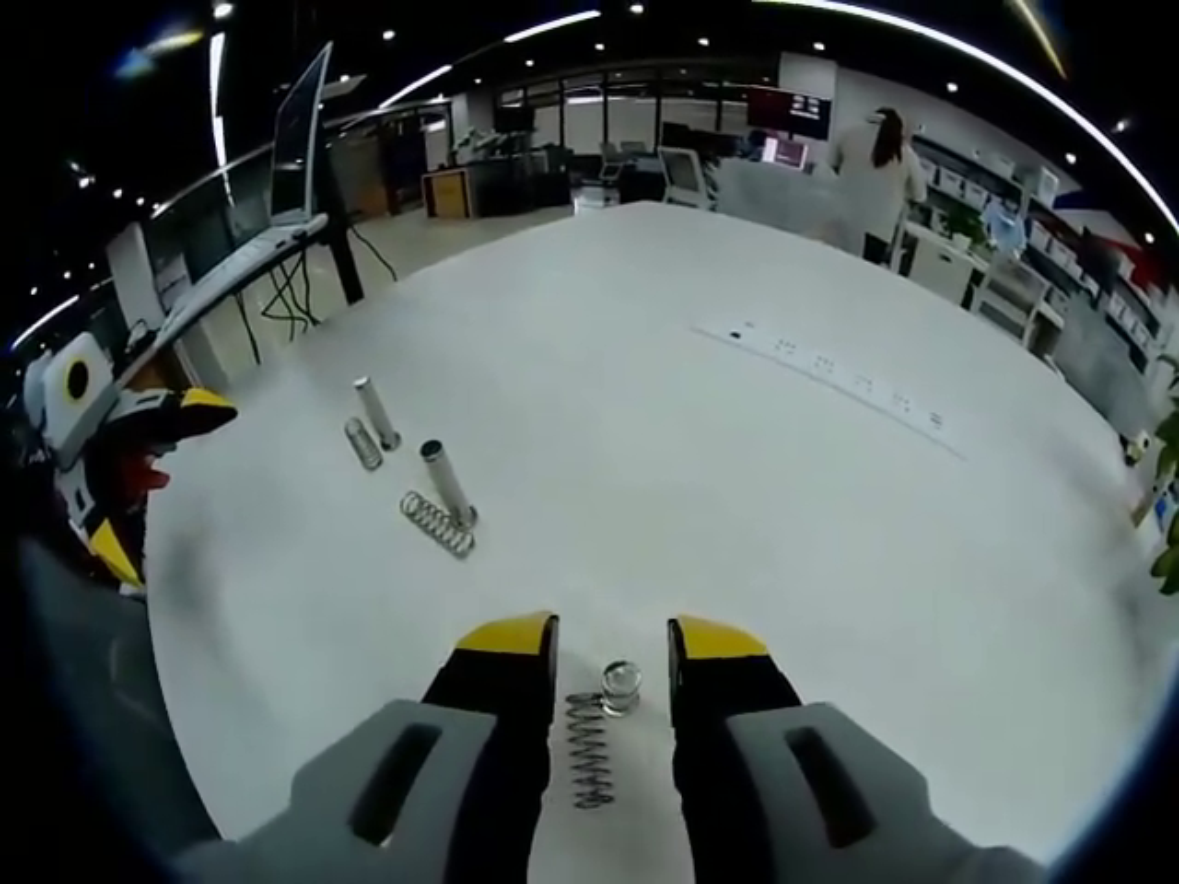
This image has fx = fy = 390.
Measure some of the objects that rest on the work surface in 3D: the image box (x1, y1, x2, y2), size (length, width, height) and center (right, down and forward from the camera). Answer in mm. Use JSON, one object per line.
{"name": "metal cylindrical pin", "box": [420, 440, 477, 530], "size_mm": [16, 10, 58], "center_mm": [-70, 26, 191]}

